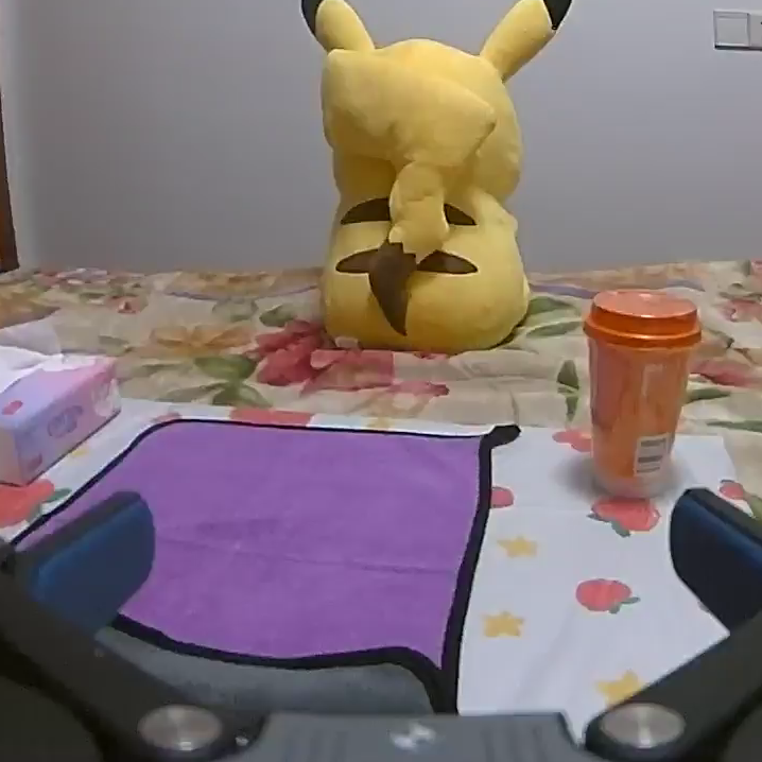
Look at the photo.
What's the grasp width for the orange cup (cm)? No need to be exact. Number only.
7
Need to know how long the orange cup is before moving on. Answer in cm. No need to be exact. Number only.
14
Can you tell me which is farther away, the tissue box or the yellow plush toy?
yellow plush toy
Need depth of the orange cup from the camera. Answer in cm. No need to be exact. Number only.
50
